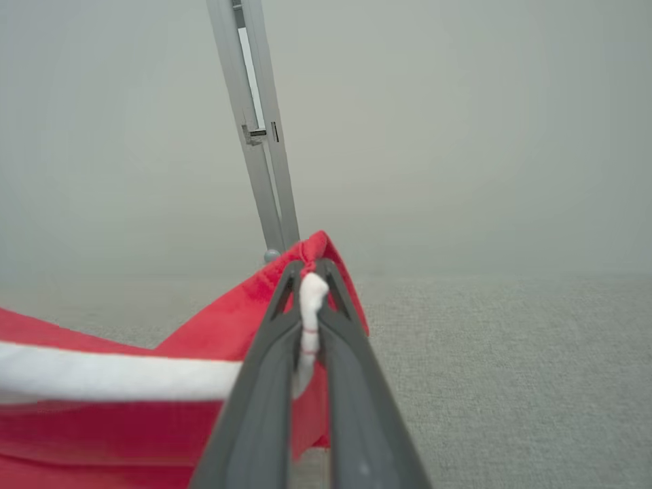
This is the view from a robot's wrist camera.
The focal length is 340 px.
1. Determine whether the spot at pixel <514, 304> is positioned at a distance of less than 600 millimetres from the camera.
yes
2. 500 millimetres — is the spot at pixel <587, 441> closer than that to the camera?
yes
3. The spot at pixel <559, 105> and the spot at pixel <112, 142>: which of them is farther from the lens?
the spot at pixel <112, 142>
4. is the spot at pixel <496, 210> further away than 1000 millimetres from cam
no
